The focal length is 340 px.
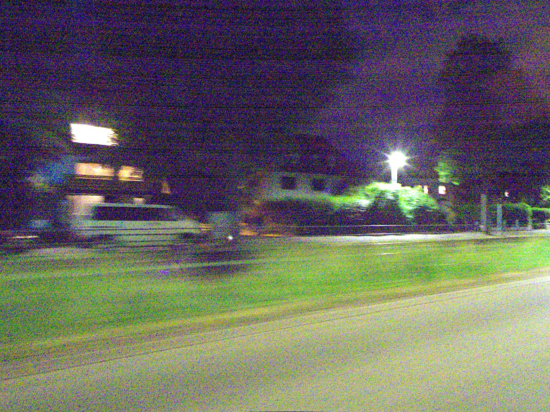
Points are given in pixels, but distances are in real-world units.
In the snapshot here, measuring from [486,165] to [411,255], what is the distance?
23312mm

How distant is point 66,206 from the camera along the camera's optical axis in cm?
2688

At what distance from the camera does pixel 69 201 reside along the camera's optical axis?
27132mm

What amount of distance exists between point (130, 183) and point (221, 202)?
1026cm

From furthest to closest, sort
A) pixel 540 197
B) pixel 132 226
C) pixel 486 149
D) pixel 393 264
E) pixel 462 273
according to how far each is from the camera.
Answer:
1. pixel 540 197
2. pixel 486 149
3. pixel 132 226
4. pixel 462 273
5. pixel 393 264

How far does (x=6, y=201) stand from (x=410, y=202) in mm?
27827

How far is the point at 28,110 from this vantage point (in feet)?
67.9

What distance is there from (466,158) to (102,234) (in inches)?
853

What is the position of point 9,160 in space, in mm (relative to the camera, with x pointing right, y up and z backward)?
(-12567, 2053, -16630)

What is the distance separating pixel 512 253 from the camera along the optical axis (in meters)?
8.57

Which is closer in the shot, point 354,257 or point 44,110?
point 354,257

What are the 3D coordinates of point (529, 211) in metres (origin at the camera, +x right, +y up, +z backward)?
(32.23, -0.65, -41.47)

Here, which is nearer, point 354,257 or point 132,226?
point 354,257

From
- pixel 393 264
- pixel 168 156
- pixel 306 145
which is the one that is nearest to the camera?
pixel 393 264

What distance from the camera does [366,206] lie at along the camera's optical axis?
87.4ft

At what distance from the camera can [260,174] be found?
115 ft

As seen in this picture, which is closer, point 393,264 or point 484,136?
point 393,264

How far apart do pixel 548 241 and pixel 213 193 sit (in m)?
16.7

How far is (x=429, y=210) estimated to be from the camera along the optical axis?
29.9 m

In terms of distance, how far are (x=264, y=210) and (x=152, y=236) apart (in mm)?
14801

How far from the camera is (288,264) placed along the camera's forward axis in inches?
248

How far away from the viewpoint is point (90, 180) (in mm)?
26128

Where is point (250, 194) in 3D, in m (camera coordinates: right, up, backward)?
(-1.56, 0.71, -22.29)
